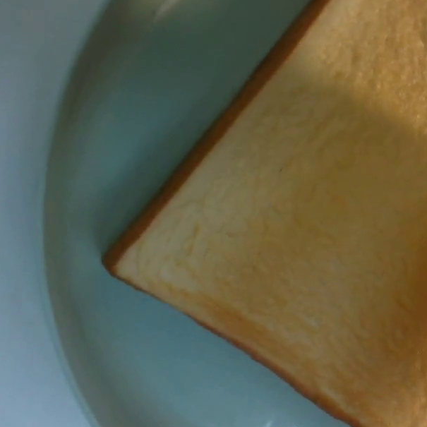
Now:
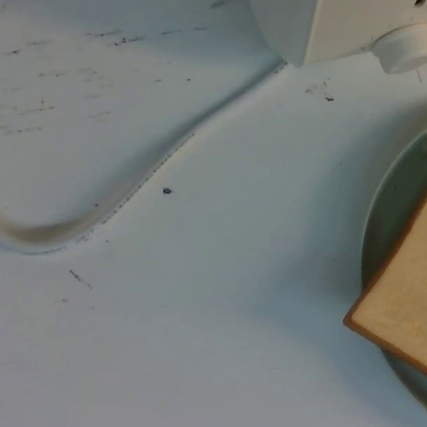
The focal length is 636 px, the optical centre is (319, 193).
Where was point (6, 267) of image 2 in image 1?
out of view
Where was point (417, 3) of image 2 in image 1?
out of view
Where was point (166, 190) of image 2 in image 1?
out of view
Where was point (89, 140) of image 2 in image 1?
out of view
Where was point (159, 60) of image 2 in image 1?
out of view
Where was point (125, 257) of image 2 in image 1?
out of view
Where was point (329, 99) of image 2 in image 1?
out of view
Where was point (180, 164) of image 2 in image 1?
out of view
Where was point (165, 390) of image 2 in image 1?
out of view
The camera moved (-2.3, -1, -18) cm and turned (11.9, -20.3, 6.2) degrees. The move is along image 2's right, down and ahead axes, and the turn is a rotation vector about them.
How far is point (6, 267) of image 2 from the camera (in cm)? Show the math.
Same point in image 1: out of view, so can't triangulate
Depth by eye ≈ 31.7 cm
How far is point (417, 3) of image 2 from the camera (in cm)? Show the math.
Same point in image 1: out of view, so can't triangulate
Depth by eye ≈ 29.7 cm
